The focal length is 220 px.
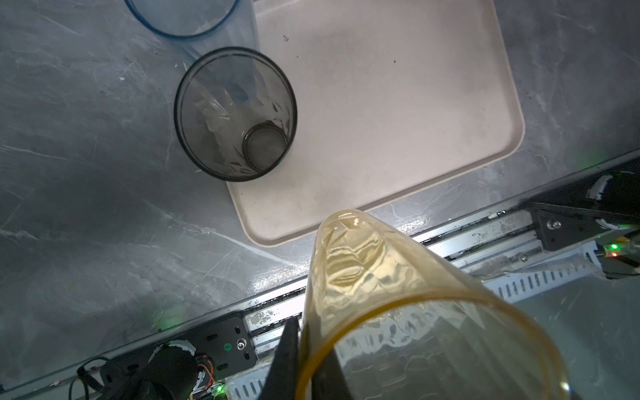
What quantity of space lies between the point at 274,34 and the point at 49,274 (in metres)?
0.419

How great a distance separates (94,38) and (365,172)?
37.8 cm

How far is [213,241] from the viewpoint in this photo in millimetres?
300

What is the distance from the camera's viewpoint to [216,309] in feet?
1.004

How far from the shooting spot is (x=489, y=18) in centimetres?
28.7

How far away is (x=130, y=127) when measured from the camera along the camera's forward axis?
0.290 meters

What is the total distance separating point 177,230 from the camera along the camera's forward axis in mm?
298

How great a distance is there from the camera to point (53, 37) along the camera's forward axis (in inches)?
11.05

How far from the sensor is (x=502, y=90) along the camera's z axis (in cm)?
29.2

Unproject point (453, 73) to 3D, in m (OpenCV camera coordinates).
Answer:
(0.189, -0.156, 0.290)

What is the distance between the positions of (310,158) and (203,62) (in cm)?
16.6

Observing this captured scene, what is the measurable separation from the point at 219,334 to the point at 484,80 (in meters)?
0.467

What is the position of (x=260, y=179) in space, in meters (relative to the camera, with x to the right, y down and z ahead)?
(-0.062, -0.027, 0.295)

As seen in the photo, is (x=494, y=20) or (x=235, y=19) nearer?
(x=235, y=19)

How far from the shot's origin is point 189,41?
0.148m

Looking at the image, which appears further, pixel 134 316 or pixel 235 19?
pixel 134 316

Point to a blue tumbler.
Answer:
(187,17)

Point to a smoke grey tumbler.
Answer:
[235, 114]

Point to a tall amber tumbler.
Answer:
(387, 284)
